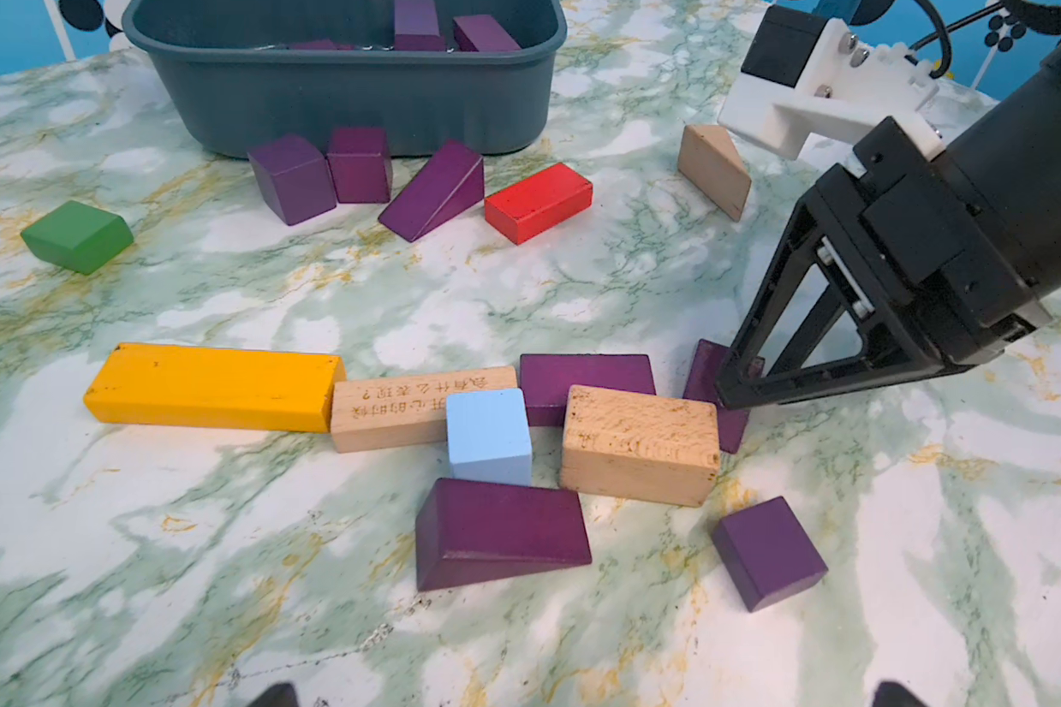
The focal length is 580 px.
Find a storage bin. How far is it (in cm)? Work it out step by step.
Pixel: (347, 100)
Endpoints: (145, 51), (560, 47)
Size in pixels = sqrt((560 - 145)^2 + (51 - 47)^2) = 415 px
Actual size: about 21.8 cm
Depth = focal length * actual size / size in pixels = 580 * 21.8 / 415 = 30.5 cm
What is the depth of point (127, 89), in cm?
38.9
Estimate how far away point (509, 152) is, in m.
0.382
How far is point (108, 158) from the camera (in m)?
0.342
